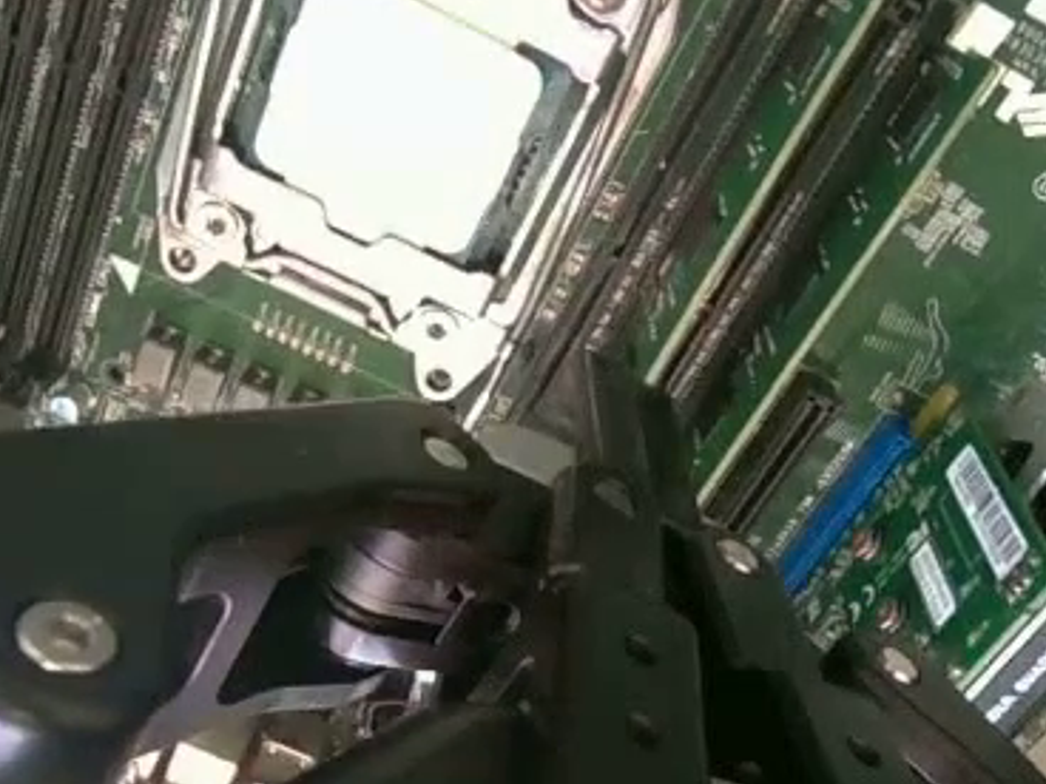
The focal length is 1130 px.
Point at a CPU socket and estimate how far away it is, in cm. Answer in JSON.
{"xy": [424, 63], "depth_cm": 19.4}
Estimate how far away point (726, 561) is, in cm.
13.0
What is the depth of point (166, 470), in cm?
9.4
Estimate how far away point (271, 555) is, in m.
0.101
